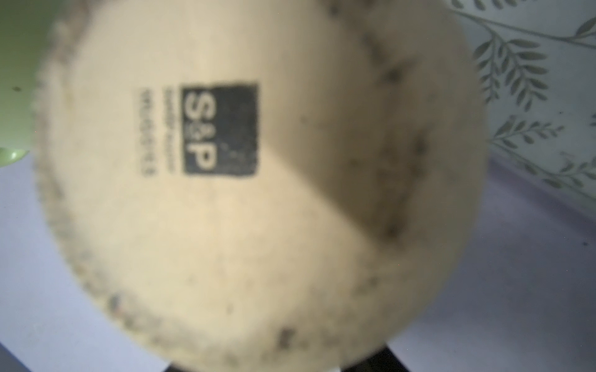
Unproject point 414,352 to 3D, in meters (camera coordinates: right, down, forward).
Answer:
(0.067, 0.084, 0.108)

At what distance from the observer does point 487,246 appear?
0.334ft

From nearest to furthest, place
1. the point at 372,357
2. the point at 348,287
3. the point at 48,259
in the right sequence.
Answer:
the point at 348,287, the point at 372,357, the point at 48,259

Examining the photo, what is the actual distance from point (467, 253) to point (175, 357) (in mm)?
128

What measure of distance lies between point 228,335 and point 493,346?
0.140 m

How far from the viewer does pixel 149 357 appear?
5.15 inches

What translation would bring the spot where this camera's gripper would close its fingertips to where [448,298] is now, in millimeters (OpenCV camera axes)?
(83, 5, 11)

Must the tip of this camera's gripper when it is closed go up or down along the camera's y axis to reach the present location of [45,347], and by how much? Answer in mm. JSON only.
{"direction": "down", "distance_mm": 56}

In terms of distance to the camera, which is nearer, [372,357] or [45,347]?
[372,357]

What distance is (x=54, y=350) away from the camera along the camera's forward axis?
0.142 meters

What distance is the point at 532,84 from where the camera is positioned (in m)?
0.100

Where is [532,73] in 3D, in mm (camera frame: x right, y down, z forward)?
(117, -48, 99)

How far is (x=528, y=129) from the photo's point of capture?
0.330 ft

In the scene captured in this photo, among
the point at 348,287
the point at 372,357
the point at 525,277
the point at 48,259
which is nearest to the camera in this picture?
the point at 348,287

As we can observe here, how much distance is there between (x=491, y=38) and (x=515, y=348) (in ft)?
0.466

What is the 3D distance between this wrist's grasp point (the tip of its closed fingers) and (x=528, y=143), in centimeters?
13.6

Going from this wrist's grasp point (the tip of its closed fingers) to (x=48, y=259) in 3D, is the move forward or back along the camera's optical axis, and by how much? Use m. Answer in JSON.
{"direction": "forward", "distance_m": 0.045}

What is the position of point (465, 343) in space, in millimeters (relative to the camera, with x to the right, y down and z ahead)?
(90, 77, 105)

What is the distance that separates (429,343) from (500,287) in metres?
0.043

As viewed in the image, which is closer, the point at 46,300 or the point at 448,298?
the point at 448,298

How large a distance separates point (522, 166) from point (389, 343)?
0.106 meters

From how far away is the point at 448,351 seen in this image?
0.348 feet

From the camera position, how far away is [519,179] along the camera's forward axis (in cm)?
9.3

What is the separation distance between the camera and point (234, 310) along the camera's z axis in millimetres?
36

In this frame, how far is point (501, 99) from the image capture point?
0.102m

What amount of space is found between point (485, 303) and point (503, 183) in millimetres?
56

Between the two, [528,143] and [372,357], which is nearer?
[372,357]
